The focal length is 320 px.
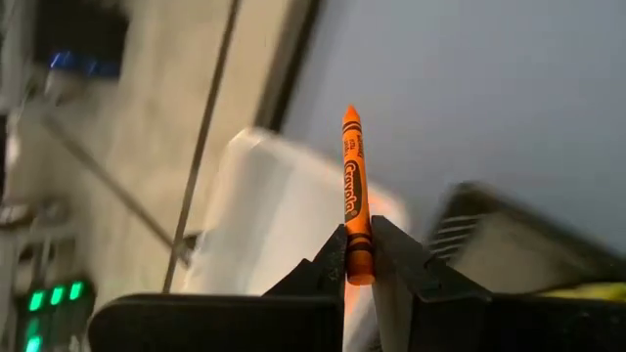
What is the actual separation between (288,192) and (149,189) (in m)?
2.070

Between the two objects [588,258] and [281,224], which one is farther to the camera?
[281,224]

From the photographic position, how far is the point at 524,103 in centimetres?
17.7

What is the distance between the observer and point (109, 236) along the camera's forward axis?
2.417m

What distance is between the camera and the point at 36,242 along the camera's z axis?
2668mm

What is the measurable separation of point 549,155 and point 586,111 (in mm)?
27

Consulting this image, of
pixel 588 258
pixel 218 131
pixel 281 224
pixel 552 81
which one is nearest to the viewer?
pixel 588 258

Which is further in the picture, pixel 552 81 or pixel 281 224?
pixel 281 224

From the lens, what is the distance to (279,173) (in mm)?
271

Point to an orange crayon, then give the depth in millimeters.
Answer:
[351,181], 109 millimeters

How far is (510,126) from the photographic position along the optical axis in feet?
0.596

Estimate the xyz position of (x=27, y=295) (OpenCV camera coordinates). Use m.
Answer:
(-2.199, 0.888, 2.395)

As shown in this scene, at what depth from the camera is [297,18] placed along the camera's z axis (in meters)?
0.248

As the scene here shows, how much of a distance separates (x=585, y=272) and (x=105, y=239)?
2.949 meters

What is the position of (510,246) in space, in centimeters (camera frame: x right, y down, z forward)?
(11.2, 3.9, 18.2)

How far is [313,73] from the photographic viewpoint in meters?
0.261

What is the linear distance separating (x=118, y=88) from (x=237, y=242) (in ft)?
8.268

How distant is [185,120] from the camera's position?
1.804 meters
